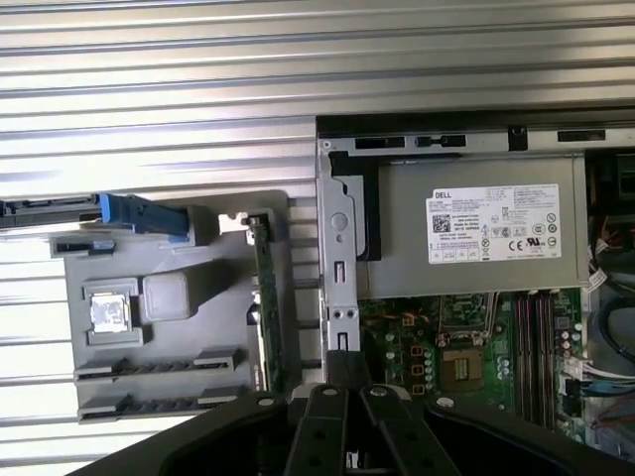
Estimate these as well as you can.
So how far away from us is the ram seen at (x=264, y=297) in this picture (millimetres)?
around 305 millimetres

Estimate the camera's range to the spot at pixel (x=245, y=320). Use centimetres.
around 37.1 centimetres

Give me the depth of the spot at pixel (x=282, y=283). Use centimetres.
around 37.4 centimetres

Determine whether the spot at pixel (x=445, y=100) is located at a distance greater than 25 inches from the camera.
no

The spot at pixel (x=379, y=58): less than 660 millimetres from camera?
yes

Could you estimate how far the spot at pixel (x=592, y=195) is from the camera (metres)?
around 0.341 metres

